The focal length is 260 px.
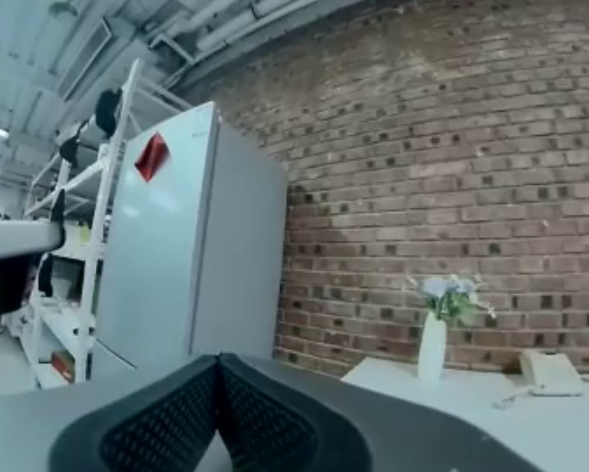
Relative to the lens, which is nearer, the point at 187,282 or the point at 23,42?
the point at 187,282

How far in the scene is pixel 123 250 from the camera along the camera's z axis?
81.4 cm

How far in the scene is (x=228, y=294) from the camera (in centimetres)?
78.7

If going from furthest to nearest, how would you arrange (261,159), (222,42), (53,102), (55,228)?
(53,102), (222,42), (261,159), (55,228)

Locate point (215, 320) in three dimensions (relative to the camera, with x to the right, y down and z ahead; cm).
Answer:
(-22.3, 25.3, 73.3)

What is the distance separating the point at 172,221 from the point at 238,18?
1.524 m

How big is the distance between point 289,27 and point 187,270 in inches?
68.18

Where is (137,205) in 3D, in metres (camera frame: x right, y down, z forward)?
(-0.559, -0.113, 0.830)

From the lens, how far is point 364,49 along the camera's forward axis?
4.015ft

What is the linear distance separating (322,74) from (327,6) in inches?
22.45

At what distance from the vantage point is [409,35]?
1.121m

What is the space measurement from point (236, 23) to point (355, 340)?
1.884m

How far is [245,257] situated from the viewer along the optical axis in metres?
0.877

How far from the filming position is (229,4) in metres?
1.284

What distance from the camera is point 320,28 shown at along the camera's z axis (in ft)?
4.599

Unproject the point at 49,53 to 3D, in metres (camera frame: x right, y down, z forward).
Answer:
(-2.213, -1.818, 1.499)

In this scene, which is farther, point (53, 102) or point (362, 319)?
point (53, 102)

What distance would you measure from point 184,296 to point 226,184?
37.3 cm

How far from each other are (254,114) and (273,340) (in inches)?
47.16

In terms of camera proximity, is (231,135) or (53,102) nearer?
(231,135)

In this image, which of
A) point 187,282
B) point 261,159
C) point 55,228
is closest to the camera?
point 55,228

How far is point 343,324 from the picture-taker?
2.841 ft

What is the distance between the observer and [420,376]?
58.6 centimetres
